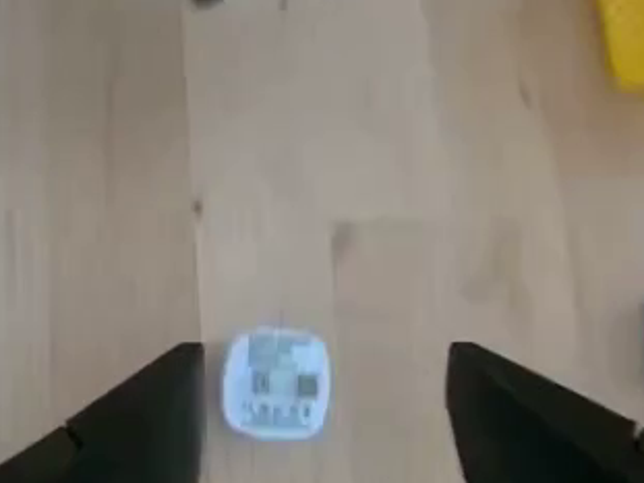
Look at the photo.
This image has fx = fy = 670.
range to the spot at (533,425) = 3.2 in
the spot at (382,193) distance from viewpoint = 9.4 in
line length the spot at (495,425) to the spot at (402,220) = 6.1 in
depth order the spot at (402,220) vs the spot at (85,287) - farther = The spot at (402,220)
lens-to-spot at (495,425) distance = 3.5 in
